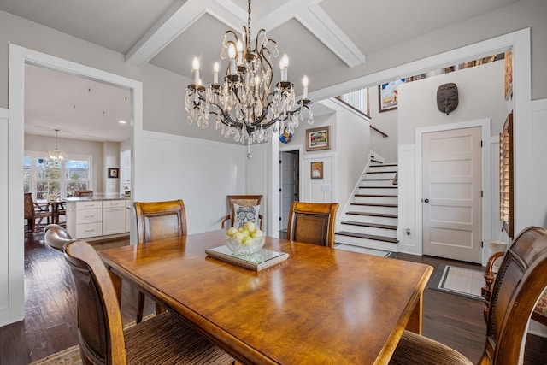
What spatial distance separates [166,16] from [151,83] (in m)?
1.17

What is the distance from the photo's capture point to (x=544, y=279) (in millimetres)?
617

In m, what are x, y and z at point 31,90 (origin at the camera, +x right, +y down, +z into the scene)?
(-3.84, -1.46, 3.97)

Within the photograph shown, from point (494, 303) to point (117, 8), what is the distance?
3.02 metres

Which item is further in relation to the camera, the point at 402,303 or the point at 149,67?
the point at 149,67

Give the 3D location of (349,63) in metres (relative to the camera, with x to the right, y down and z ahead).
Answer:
(0.84, -1.33, 2.79)

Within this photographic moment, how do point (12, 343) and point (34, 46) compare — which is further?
point (34, 46)

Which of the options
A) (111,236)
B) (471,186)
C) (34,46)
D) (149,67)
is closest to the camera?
(34,46)

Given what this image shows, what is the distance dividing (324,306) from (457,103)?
4156 millimetres

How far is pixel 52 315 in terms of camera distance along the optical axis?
7.15ft

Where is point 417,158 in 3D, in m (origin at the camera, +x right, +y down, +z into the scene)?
(2.33, -0.39, 4.04)

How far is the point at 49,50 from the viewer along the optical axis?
2.31 m

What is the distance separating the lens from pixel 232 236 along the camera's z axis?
4.58ft

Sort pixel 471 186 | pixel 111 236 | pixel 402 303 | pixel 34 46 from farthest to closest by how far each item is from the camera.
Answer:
pixel 111 236
pixel 471 186
pixel 34 46
pixel 402 303

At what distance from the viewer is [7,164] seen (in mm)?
2074

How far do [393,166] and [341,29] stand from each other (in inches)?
171

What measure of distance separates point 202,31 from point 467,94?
3749mm

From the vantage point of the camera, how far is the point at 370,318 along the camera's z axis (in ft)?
2.66

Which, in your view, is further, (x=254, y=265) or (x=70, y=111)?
(x=70, y=111)

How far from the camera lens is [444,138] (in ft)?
12.6

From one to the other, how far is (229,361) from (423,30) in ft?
9.79

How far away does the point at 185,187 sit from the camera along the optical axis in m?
3.62

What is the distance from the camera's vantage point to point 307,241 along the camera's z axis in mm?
2035
